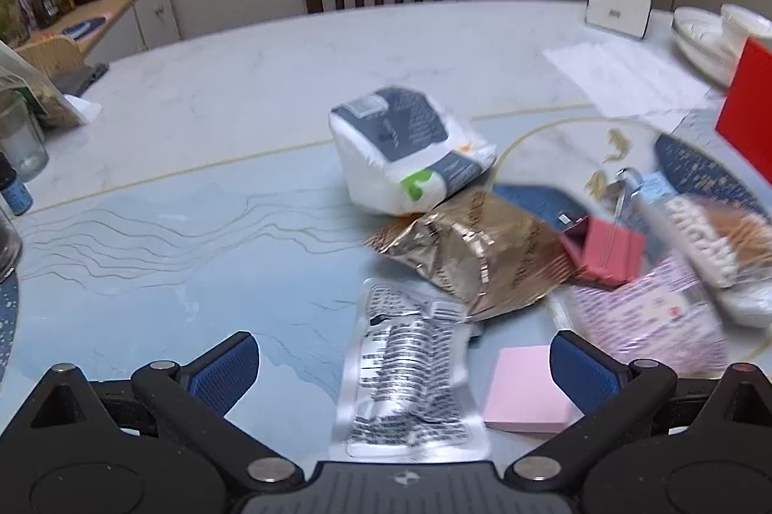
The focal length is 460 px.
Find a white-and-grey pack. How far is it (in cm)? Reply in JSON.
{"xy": [404, 407], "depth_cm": 19.1}
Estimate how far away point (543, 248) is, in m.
0.239
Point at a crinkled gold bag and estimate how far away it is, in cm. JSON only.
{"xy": [475, 246], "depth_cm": 22.3}
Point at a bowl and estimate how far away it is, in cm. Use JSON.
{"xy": [737, 33], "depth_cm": 39.5}
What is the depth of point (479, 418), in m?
0.196
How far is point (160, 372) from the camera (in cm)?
8.7
